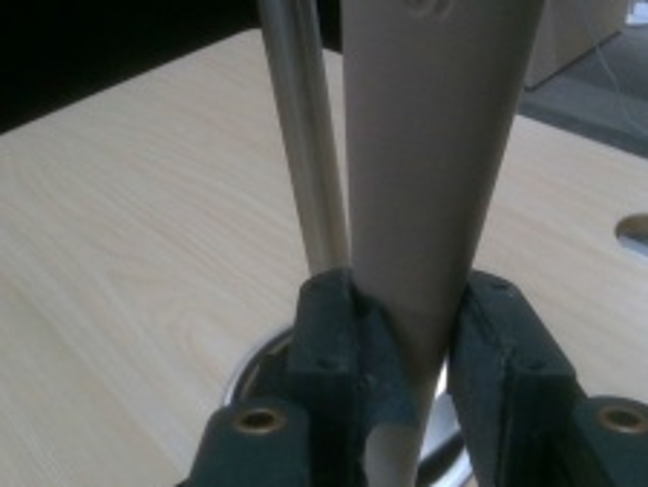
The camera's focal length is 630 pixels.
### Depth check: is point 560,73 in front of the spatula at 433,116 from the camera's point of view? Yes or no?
no

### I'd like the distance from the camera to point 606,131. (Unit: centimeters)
Around 171.2 centimeters.

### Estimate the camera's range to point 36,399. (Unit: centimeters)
It's 37.0 centimeters away.

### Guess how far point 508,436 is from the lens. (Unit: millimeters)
About 73 millimeters.

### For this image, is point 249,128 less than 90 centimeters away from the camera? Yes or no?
yes

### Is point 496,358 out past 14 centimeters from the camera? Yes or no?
no

